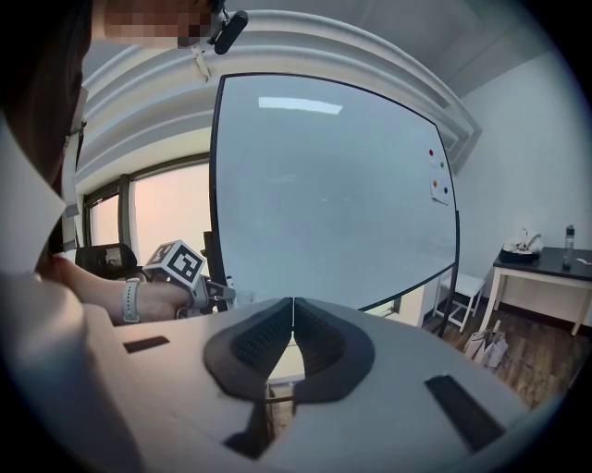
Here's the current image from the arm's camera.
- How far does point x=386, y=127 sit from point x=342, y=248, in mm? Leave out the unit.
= 535
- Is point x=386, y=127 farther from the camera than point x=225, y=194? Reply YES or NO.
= YES
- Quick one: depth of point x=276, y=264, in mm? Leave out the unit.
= 368
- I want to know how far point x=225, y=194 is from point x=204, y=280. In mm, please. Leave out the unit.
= 219
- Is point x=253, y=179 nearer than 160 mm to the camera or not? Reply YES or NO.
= NO
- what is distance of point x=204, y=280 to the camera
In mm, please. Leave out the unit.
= 232
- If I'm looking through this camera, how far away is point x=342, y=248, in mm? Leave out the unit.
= 405
